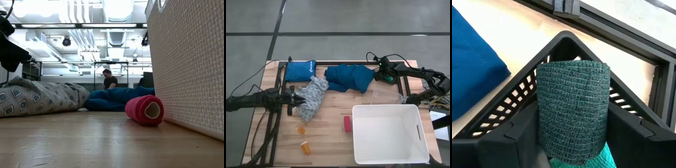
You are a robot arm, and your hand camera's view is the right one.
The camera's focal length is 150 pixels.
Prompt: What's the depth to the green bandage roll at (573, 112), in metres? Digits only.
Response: 0.072

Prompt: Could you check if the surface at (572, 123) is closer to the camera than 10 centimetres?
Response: Yes

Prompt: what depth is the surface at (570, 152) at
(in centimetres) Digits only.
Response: 7.5

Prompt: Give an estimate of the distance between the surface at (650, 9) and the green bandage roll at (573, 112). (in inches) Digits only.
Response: 7.9

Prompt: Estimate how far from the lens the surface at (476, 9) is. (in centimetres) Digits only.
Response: 14.1

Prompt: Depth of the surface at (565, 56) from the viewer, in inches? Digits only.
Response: 4.7

